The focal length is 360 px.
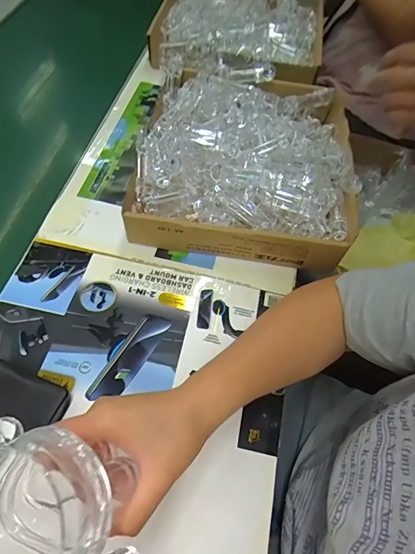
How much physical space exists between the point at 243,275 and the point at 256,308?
4.7cm

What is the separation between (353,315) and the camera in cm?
34.5

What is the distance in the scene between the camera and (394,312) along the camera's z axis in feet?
0.998

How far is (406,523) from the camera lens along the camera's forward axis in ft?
0.819

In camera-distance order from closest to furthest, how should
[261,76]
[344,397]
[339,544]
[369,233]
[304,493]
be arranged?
[339,544]
[304,493]
[344,397]
[261,76]
[369,233]

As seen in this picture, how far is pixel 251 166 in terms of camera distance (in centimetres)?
46.3

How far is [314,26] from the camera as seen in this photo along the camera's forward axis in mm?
748

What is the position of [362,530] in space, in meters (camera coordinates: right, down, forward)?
(0.113, 0.184, 0.265)

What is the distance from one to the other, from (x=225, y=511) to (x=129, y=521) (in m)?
0.140

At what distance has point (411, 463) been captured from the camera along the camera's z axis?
0.264 metres

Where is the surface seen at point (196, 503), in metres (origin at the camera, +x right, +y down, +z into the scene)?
(-0.010, 0.207, 0.333)

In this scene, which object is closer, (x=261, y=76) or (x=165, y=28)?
(x=261, y=76)

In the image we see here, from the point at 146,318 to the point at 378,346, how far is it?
24.5cm

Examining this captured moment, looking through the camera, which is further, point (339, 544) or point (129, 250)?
point (129, 250)

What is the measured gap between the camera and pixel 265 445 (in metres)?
0.360

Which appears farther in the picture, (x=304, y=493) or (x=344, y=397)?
(x=344, y=397)

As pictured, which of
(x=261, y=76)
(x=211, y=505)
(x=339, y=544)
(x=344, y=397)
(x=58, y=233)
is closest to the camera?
(x=339, y=544)

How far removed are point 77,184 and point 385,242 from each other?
1.710 ft

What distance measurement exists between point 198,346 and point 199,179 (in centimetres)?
22.2

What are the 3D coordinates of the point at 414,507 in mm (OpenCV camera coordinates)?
(142, 158, 250)

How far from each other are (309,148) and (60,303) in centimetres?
36.9

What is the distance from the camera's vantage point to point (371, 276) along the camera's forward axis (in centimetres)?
36.2

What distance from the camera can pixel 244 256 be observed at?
0.463 meters
